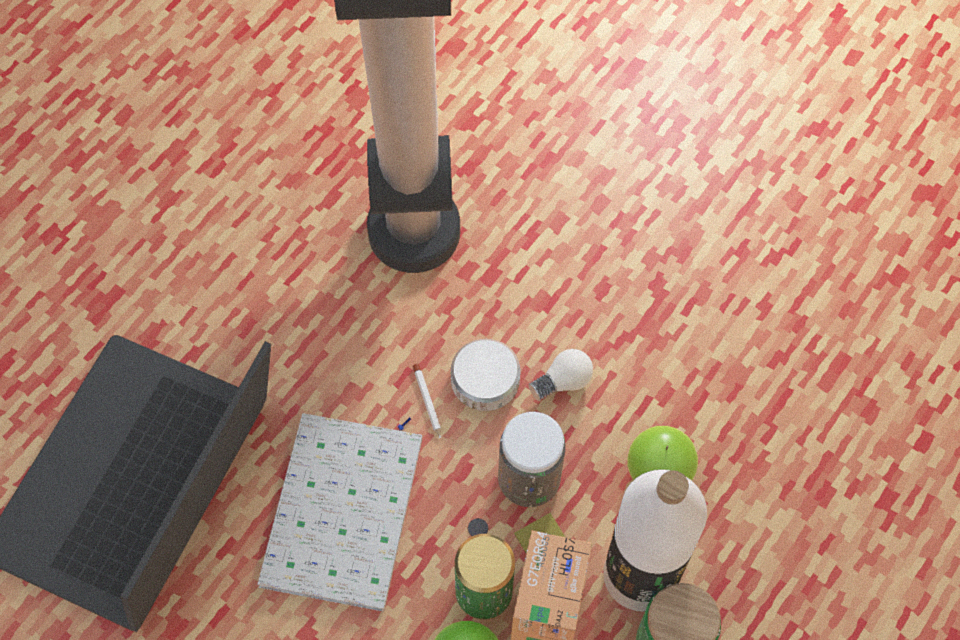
the coin z distance from camera = 1.77 m.
the jar @ (531, 459) width (real) = 0.07 m.
